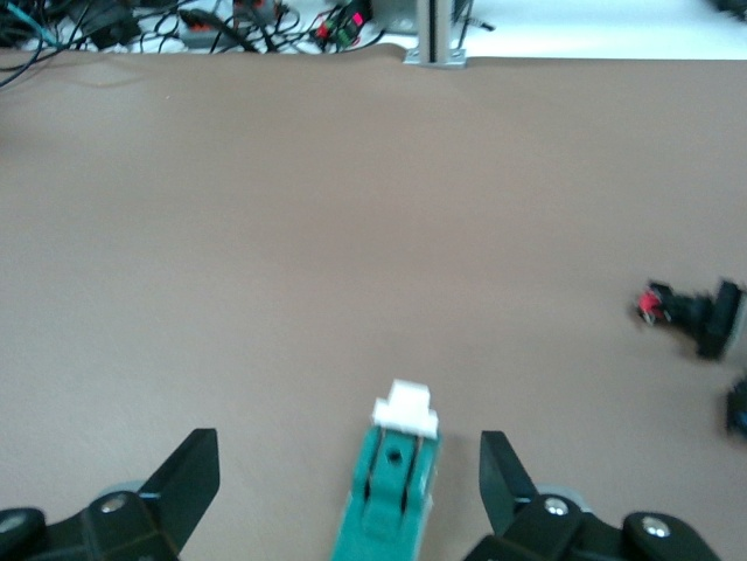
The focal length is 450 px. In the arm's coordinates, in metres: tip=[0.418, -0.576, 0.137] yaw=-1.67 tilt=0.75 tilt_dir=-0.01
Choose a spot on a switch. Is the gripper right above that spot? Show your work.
Switch: pixel (393, 483)
Where the gripper would land: (377, 516)
Offset right in the picture ≈ 0.011 m
Offset up in the picture ≈ 0.014 m
Picture right, in the arm's axes = (cos(yaw), sin(yaw)) = (cos(-1.67), sin(-1.67)) = (-0.099, -0.995)
Picture up, in the arm's axes = (-sin(yaw), cos(yaw)) = (0.995, -0.099)
Move = offset right × picture right + offset up × picture up = 0.011 × (-0.099, -0.995) + 0.014 × (0.995, -0.099) = (0.013, -0.012) m
New position = tip + move = (0.418, -0.576) + (0.013, -0.012) = (0.431, -0.588) m
Length of the move = √(0.013² + (-0.012)²) = 0.018 m
Lined up (within 0.02 m)? 0.018 < 0.02, so yes
